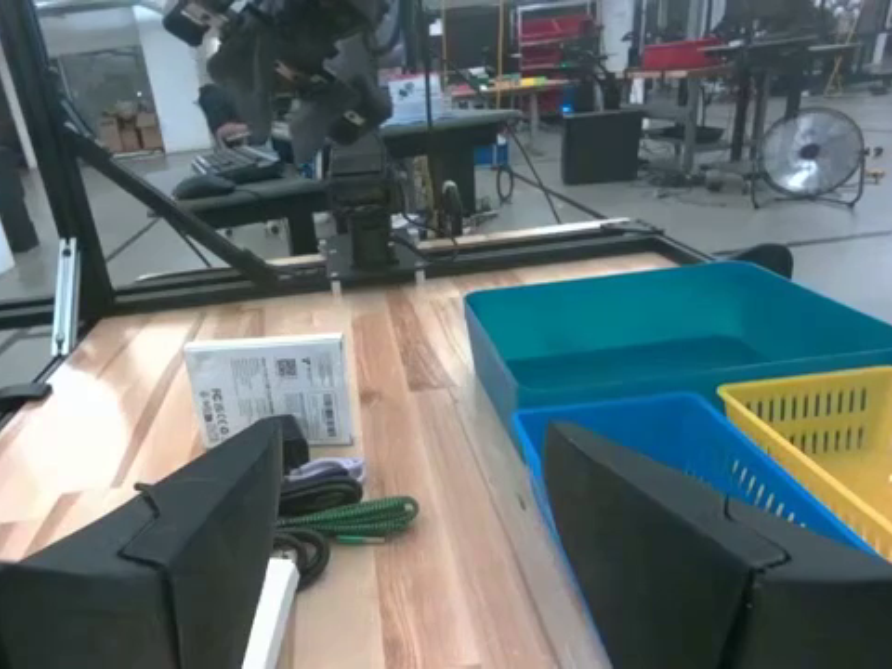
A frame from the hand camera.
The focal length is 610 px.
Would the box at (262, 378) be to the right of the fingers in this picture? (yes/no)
No.
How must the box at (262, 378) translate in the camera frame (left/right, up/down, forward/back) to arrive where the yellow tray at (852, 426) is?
37.2 cm to the right, 2.5 cm down, 7.6 cm back.
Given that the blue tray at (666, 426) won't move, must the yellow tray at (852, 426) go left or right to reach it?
Left.
